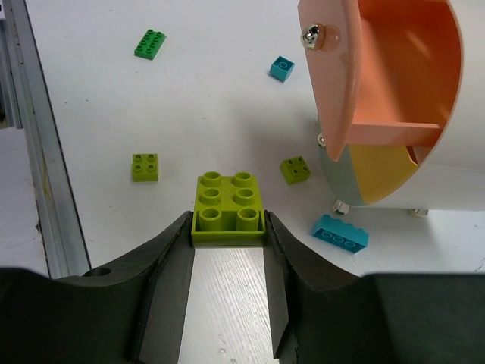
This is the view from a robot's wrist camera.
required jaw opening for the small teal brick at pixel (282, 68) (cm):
3.6
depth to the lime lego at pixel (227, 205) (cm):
13.6
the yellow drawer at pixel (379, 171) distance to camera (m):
0.293
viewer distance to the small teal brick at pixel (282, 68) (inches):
20.4
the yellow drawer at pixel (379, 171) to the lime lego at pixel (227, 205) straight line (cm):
21.3
